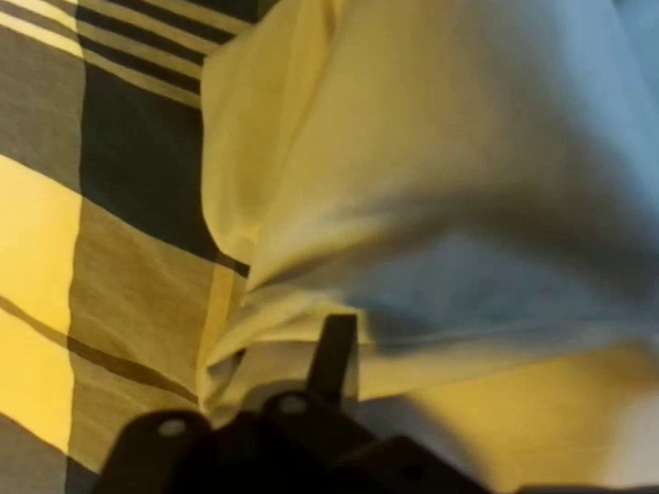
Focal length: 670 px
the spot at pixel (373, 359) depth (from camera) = 191 mm
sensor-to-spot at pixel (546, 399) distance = 199 mm
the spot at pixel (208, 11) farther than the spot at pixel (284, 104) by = 42 mm
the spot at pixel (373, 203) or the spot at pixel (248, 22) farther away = The spot at pixel (248, 22)
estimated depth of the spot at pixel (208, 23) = 256 mm
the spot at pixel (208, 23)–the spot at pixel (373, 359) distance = 142 mm
